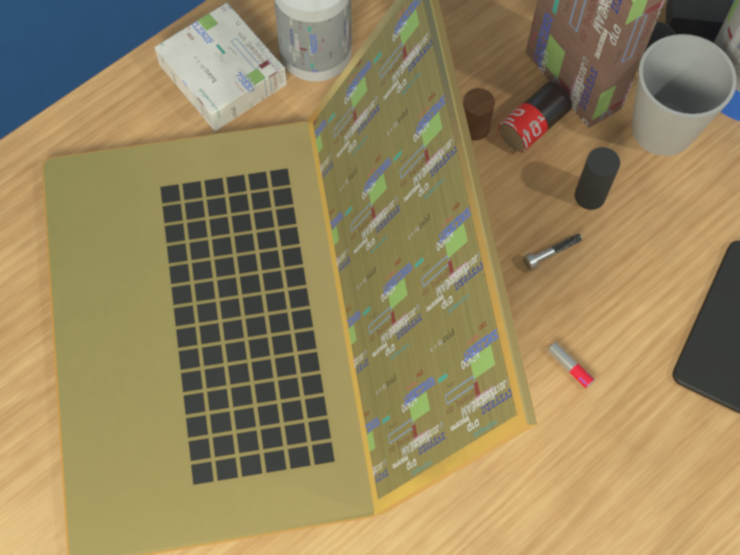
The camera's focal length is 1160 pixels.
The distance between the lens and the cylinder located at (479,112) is 0.997 m.
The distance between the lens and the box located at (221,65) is 1.030 m.
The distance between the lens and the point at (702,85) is 1.008 m.
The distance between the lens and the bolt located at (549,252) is 0.981 m.
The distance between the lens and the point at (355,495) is 0.898 m.
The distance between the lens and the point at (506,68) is 1.066 m.
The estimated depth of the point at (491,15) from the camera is 1.089 m.
